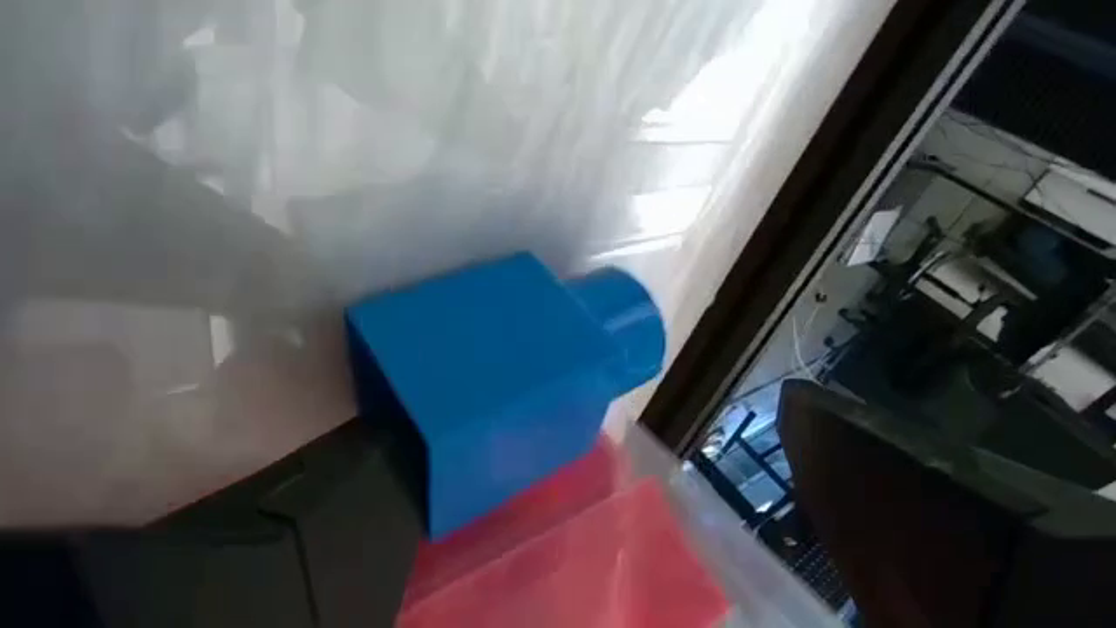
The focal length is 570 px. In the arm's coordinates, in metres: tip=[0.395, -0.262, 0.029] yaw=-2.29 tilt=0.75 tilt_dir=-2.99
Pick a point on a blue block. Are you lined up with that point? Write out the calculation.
Blue block: at (494, 349)
Spot straight below the gripper: (607, 406)
Gap right in the picture ~ -0.017 m
Gap up in the picture ~ 0.017 m
Picture right, in the arm's axes = (cos(yaw), sin(yaw)) = (cos(-2.29), sin(-2.29)) = (-0.659, -0.752)
Picture up, in the arm's axes = (-sin(yaw), cos(yaw)) = (0.752, -0.659)
Move = gap right * picture right + gap up * picture up = -0.017 * (-0.659, -0.752) + 0.017 * (0.752, -0.659) = (0.024, 0.002) m
Goal = tip + move = (0.395, -0.262) + (0.024, 0.002) = (0.419, -0.260) m
Distance to move = sqrt(0.024**2 + 0.002**2) = 0.024 m
Lined up (within 0.02 m)? 0.024 >= 0.02, so no
